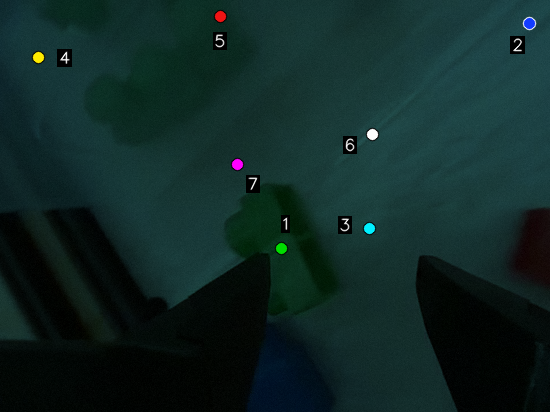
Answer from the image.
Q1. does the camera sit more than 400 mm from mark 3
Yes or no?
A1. no

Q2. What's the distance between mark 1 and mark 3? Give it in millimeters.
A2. 53 mm

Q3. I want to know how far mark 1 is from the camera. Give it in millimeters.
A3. 186 mm

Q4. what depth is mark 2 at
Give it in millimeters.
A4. 174 mm

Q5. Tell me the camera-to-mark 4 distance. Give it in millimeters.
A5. 283 mm

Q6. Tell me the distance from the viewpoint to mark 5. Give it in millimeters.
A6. 230 mm

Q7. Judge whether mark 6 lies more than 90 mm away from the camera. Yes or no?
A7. yes

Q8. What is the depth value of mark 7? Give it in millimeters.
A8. 229 mm

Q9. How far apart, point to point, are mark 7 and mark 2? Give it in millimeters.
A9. 170 mm

